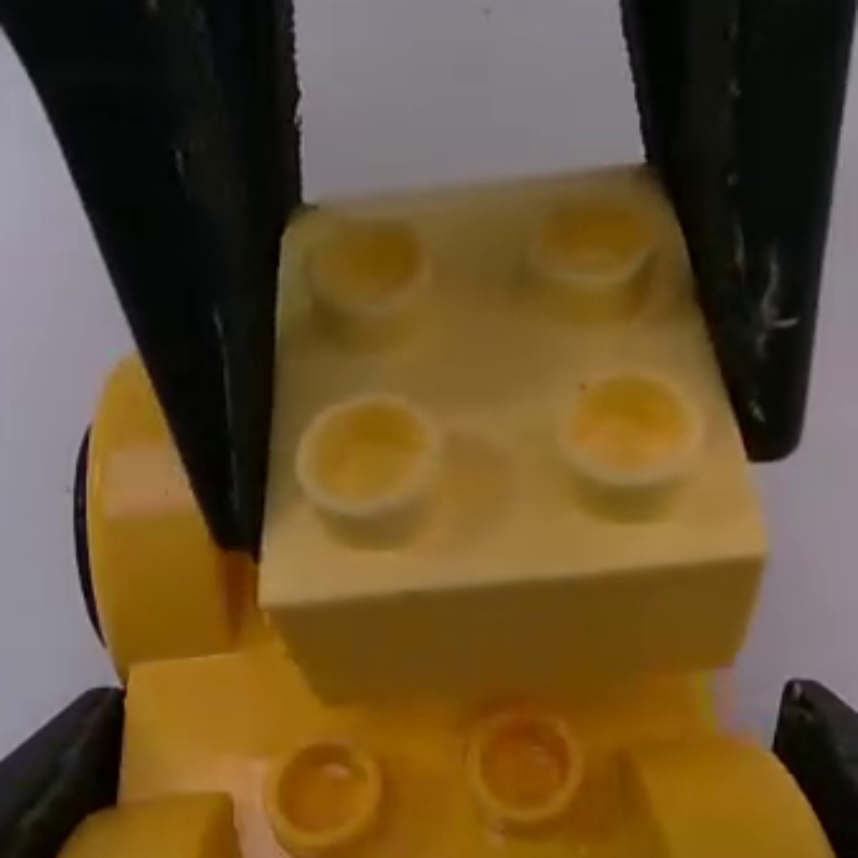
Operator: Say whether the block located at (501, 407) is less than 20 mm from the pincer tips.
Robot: No
